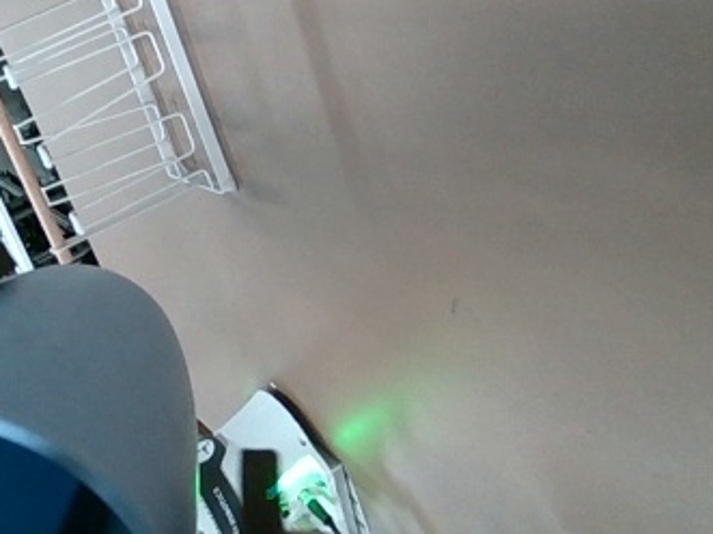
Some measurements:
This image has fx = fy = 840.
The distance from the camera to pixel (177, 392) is 6.7 in.
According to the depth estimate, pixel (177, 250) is 44.0 in from the camera.
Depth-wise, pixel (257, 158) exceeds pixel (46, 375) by 25.2 in.
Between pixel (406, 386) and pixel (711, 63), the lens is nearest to pixel (711, 63).
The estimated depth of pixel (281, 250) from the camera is 33.0 in.
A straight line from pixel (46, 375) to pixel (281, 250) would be 27.7 in long.
